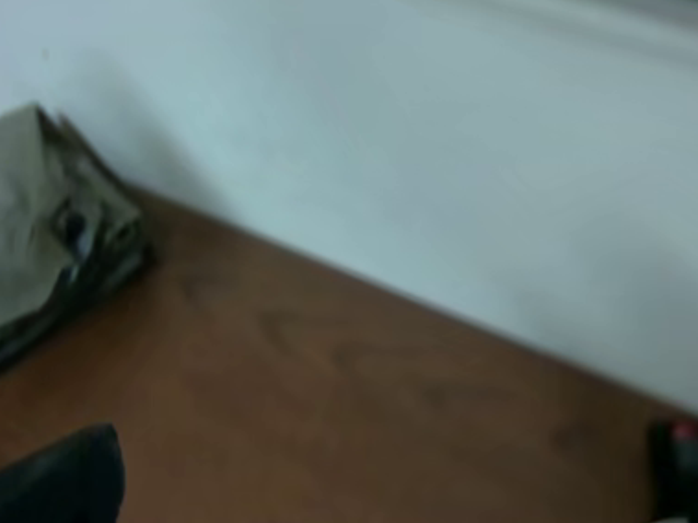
> Depth to the surface at x=383, y=223, please. In cm, please. Format: JSON
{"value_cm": 63.0}
> How far away does the surface at x=503, y=312 sit from the point where this was shot (cm)? Format: JSON
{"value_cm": 62.2}
> Can you tell me whether the surface at x=126, y=310 or the surface at x=651, y=417 is closer to the camera? Format: JSON
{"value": "surface at x=651, y=417"}
> what depth is the surface at x=610, y=216 at
In cm, please. Format: JSON
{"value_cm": 47.2}
> How far back from the lens is the surface at x=238, y=444 (cm)? Format: JSON
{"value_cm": 58.0}
> What's the distance from my viewpoint to the surface at x=614, y=417 (cm)? Format: JSON
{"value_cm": 57.7}
